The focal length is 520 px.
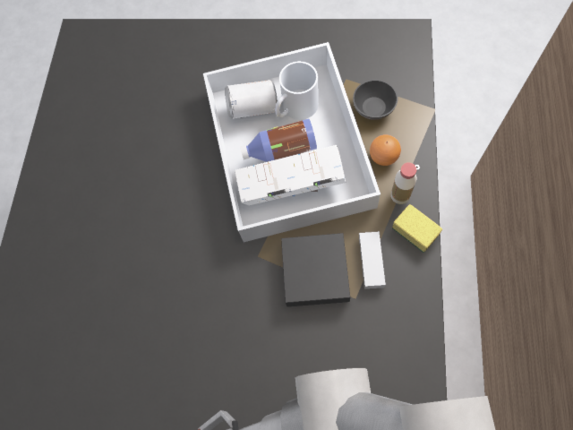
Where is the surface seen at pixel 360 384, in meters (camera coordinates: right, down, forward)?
(0.103, 0.236, 0.726)

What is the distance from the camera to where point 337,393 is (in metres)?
0.709

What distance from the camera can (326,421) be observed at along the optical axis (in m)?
0.699

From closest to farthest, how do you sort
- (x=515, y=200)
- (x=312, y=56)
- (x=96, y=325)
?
(x=96, y=325), (x=312, y=56), (x=515, y=200)

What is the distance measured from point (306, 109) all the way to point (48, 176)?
2.049ft

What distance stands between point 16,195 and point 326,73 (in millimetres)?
788

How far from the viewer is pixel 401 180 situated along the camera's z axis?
1047 millimetres

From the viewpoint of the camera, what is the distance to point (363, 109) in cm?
122.5

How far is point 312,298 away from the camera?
3.389 feet

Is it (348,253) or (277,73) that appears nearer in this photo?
(348,253)

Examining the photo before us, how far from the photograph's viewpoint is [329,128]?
1.215 meters

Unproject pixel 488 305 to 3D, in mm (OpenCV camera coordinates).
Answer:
(707, 315, 1829)

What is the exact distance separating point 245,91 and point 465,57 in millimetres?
1543

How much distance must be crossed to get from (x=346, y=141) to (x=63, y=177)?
0.666 m

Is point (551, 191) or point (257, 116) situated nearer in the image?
point (257, 116)

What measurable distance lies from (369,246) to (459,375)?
3.390 feet

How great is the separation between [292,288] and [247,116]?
0.441 metres

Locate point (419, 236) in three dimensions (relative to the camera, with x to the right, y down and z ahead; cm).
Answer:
(27.3, 4.3, 107.1)

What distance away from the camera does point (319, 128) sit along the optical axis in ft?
3.994

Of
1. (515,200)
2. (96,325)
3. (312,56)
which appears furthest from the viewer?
(515,200)

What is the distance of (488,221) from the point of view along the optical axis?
1864mm

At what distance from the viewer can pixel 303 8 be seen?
251.8 centimetres

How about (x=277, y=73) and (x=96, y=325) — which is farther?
(x=277, y=73)
